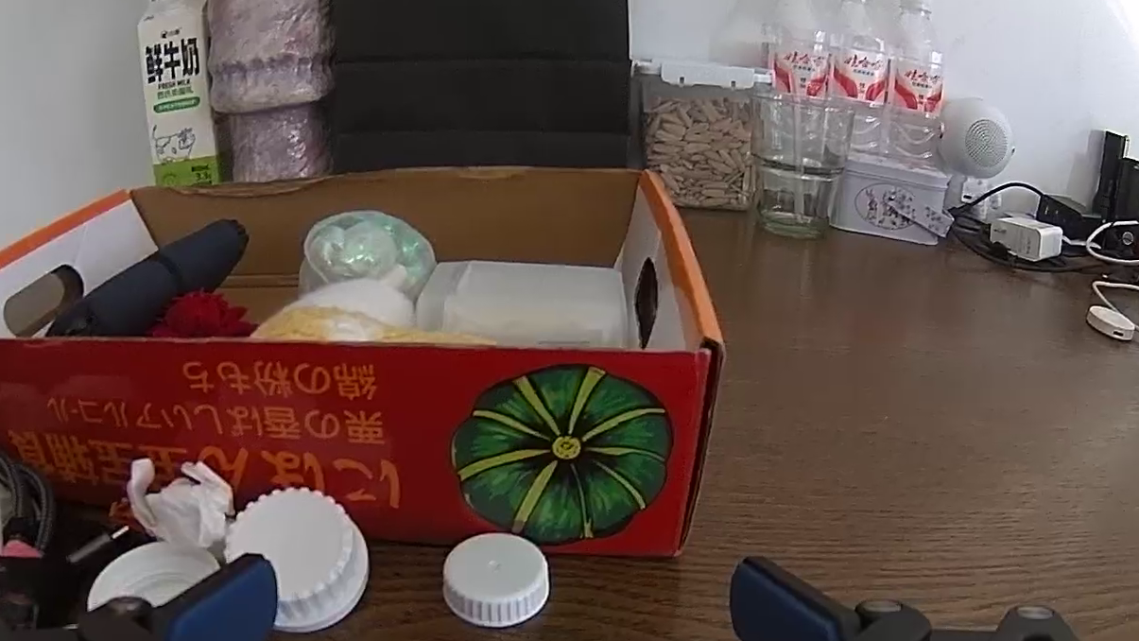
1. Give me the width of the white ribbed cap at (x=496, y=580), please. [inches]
Approx. 1.1 inches
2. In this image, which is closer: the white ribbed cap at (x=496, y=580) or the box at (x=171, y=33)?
The white ribbed cap
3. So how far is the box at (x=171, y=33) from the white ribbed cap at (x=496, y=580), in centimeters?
Approx. 64.9 centimeters
